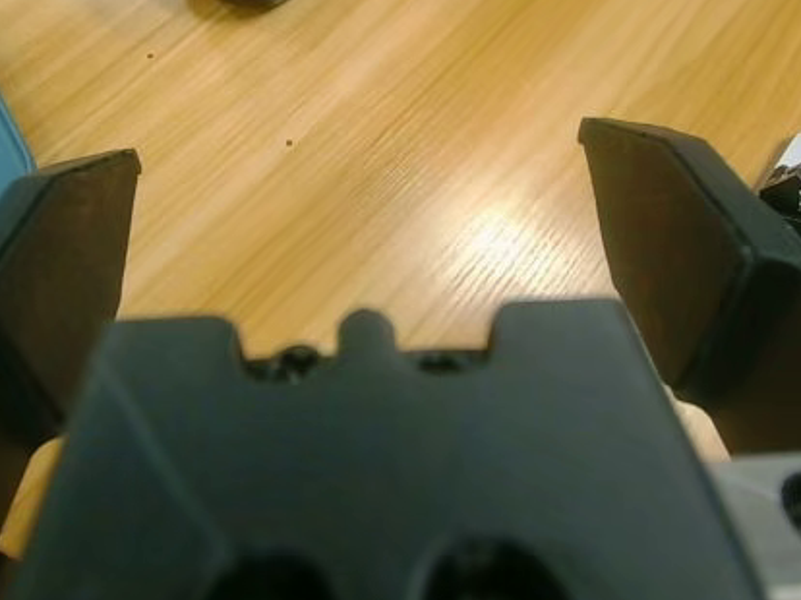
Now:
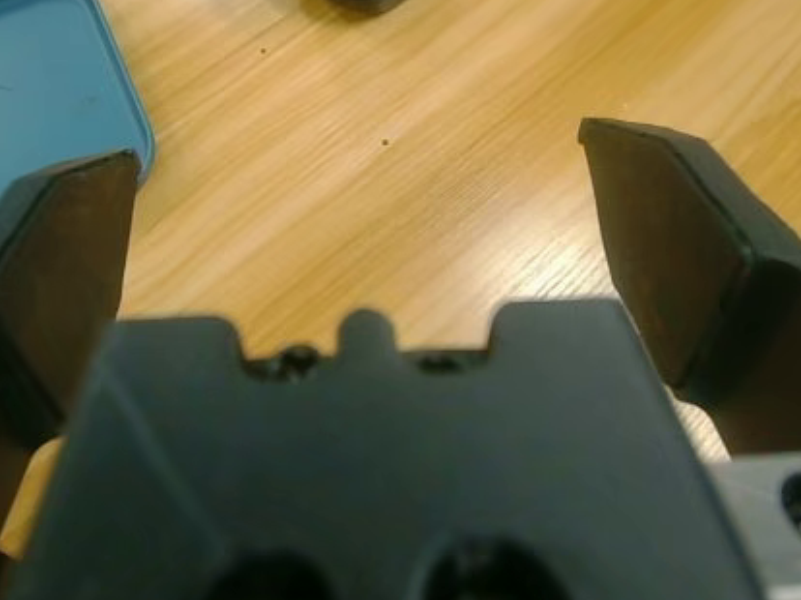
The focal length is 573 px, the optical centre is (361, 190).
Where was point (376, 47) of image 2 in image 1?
[271, 43]
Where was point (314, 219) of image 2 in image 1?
[220, 231]
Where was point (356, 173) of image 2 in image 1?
[261, 177]
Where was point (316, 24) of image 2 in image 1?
[206, 22]
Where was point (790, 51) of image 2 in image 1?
[678, 16]
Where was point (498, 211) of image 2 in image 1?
[409, 203]
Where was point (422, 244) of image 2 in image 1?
[335, 245]
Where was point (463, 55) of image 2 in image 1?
[362, 44]
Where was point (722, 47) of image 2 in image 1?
[614, 17]
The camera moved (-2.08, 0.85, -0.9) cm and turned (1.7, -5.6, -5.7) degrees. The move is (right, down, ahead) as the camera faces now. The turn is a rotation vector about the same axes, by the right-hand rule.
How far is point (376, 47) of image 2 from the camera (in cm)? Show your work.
In image 1: (271, 43)
Lens distortion: small
With the camera's turn undone = (271, 43) rotated by (-1.7, 5.6, 5.7) degrees = (342, 57)
Disparity in x = 342 - 376 = -34 px
Pixels from centre = 342 - 361 = -19 px
Depth = (focal length · move right - pixels from centre · move ahead) / disparity = (573 · (-2.08) - (-19) · (-0.9)) / (-34) = (-1191.84 - 17.1) / (-34) = -1208.94 / (-34) = 35.6 cm
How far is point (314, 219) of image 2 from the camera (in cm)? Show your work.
In image 1: (220, 231)
Lens distortion: small
With the camera's turn undone = (220, 231) rotated by (-1.7, 5.6, 5.7) degrees = (274, 236)
Disparity in x = 274 - 314 = -40 px
Pixels from centre = 274 - 361 = -87 px
Depth = (focal length · move right - pixels from centre · move ahead) / disparity = (573 · (-2.08) - (-87) · (-0.9)) / (-40) = (-1191.84 - 78.3) / (-40) = -1270.14 / (-40) = 31.8 cm
